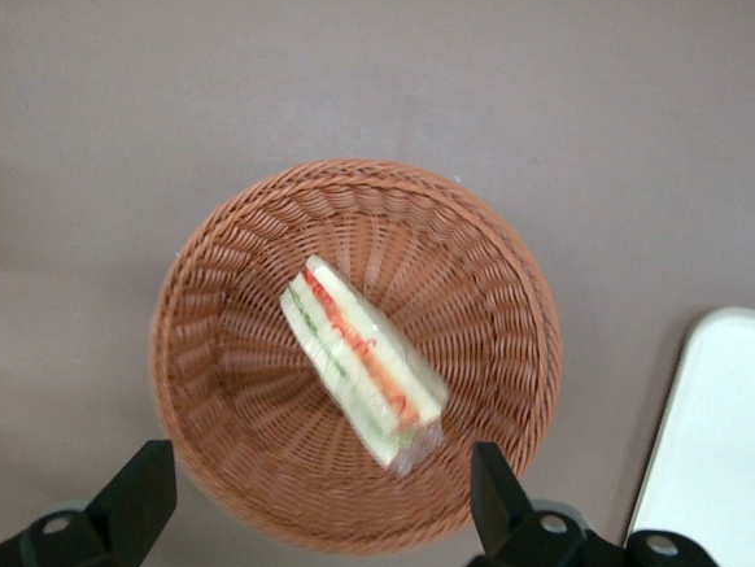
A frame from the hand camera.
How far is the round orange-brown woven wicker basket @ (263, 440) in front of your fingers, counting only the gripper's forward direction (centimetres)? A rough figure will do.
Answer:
Moving straight along its axis, the tool tip reaches the level of the round orange-brown woven wicker basket @ (263, 440) after 24 cm.
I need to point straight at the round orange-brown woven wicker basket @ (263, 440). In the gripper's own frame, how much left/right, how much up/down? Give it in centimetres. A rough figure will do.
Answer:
The sideways and vertical offset from the gripper's axis to the round orange-brown woven wicker basket @ (263, 440) is 7 cm left and 11 cm down.
